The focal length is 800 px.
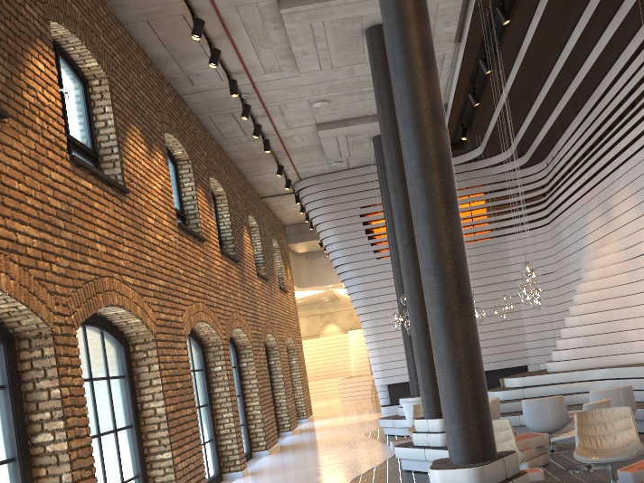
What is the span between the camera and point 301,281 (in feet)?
104

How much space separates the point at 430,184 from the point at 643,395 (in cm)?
690

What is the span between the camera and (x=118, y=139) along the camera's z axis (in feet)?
30.4

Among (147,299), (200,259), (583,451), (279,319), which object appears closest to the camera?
(583,451)

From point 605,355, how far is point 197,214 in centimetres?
691

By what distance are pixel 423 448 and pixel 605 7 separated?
6111 millimetres

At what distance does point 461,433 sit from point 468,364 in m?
0.53

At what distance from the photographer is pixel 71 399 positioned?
6.55 meters

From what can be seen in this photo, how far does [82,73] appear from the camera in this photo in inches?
362

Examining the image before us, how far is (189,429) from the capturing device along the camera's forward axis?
33.0 feet

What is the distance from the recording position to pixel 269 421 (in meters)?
16.4

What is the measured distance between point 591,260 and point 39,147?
9.68m

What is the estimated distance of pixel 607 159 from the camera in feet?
41.8

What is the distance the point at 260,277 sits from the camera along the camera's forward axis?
18553 mm

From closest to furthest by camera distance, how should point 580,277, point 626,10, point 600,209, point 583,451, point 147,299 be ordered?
point 583,451
point 147,299
point 626,10
point 600,209
point 580,277

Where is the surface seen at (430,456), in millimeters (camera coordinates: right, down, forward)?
(1395, 2746, 9948)

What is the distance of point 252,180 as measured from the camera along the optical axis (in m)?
19.1

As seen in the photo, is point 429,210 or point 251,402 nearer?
point 429,210

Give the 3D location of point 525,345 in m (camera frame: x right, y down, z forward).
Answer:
(4.66, 2.37, 17.99)

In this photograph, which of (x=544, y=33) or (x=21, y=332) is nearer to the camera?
(x=21, y=332)

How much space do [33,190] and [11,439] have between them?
6.51 ft

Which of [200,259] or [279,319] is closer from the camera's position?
[200,259]

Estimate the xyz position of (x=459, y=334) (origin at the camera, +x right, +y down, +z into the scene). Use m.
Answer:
(1.05, 0.71, 6.02)
